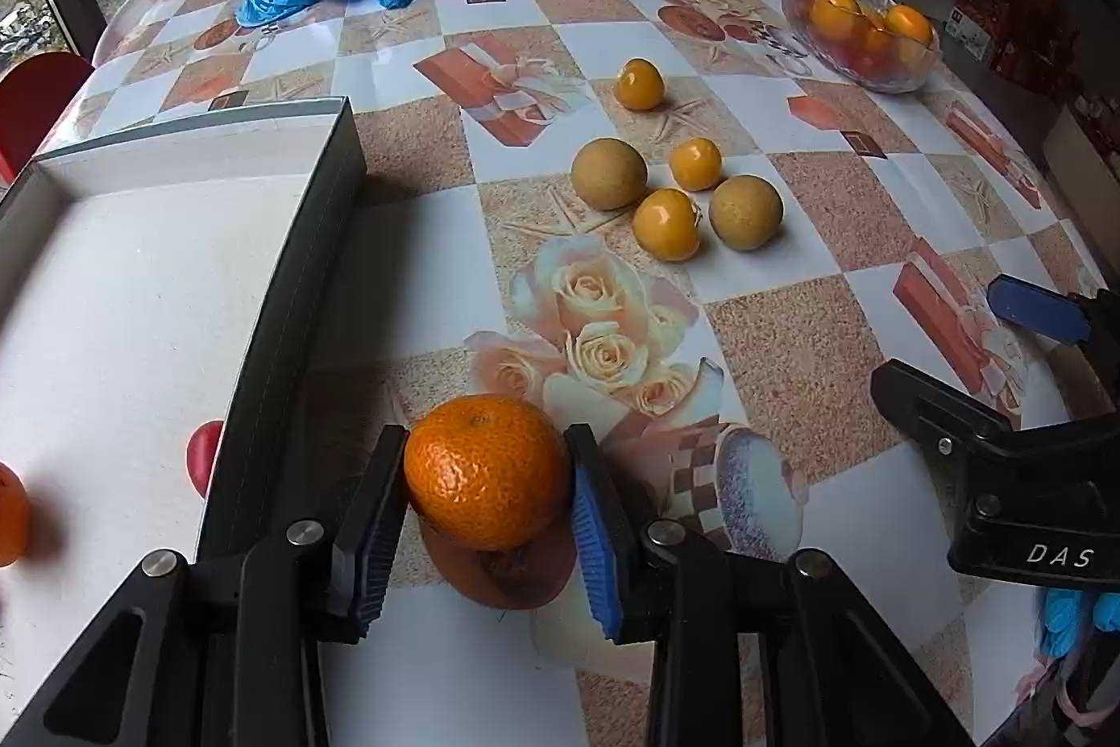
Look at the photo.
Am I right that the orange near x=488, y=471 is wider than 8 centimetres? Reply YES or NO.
NO
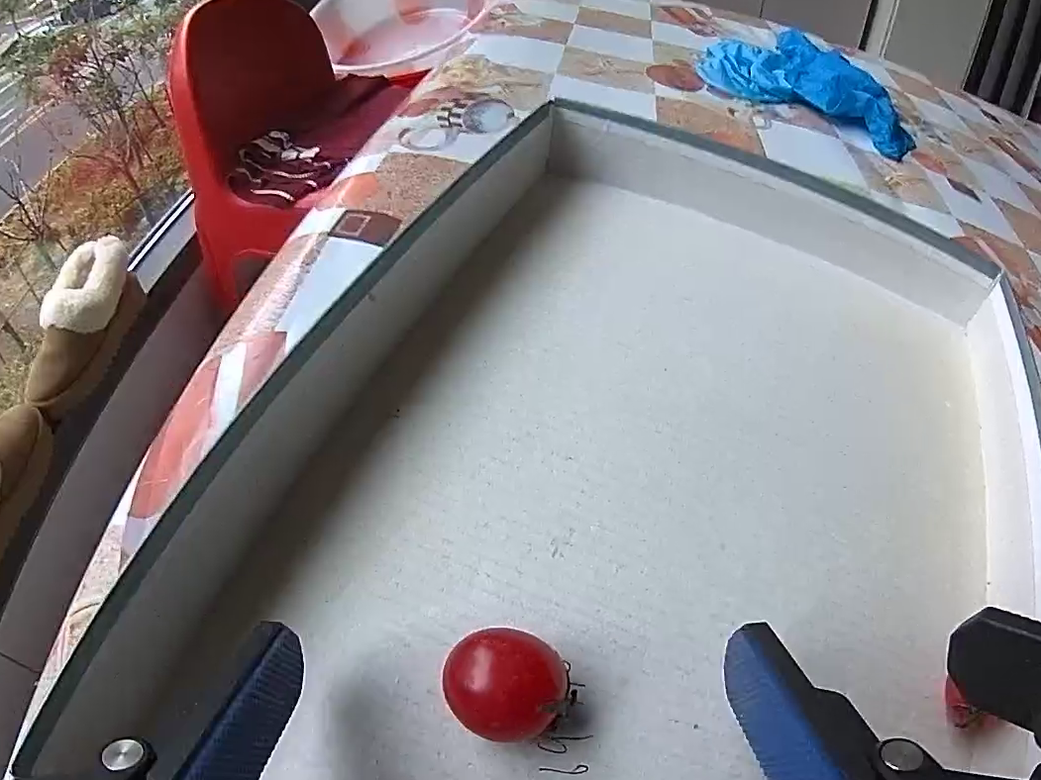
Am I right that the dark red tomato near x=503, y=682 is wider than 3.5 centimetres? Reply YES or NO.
NO
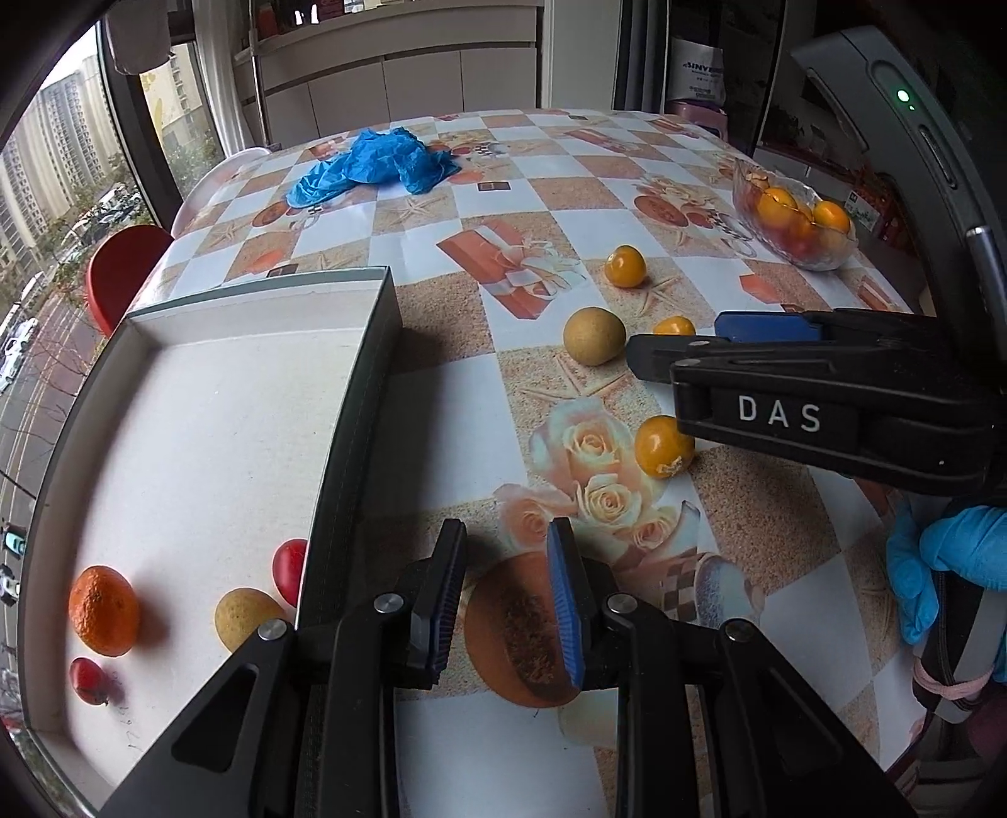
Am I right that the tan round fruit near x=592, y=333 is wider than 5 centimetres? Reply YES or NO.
NO
